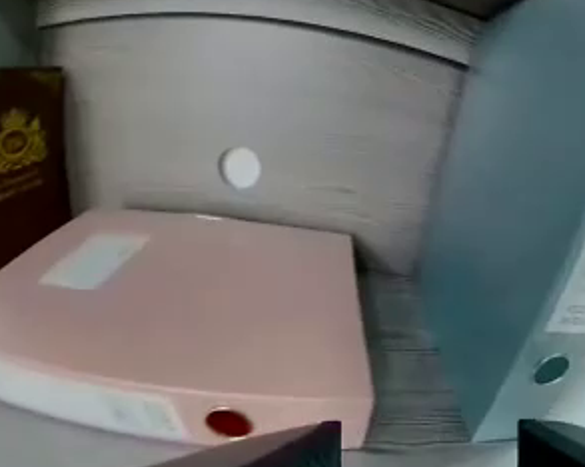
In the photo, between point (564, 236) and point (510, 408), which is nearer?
point (564, 236)

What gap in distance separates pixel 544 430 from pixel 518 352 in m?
0.099

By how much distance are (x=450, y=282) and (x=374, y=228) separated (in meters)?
0.143

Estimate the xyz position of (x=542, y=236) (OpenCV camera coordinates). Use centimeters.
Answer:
(12.9, -0.3, 12.3)

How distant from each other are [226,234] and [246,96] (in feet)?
0.500

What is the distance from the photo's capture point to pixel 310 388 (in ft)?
0.510

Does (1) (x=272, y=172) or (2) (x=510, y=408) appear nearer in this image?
(2) (x=510, y=408)

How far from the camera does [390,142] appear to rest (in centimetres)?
33.7

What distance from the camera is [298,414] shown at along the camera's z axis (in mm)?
157

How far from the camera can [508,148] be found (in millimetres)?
173

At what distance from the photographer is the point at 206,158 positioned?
0.385 meters

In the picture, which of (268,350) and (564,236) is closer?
(564,236)

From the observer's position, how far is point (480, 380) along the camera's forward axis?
0.162 meters

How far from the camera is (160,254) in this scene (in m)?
0.291

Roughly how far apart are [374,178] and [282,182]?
0.357 ft

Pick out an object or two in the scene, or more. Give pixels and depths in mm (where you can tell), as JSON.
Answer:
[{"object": "pink binder", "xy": [172, 324], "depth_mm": 204}, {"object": "dark red book", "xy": [4, 158]}, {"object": "light blue binder", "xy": [582, 200], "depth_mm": 95}]

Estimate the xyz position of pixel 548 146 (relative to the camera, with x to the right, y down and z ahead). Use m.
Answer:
(0.136, -0.057, 0.128)

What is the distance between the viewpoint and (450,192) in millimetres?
286
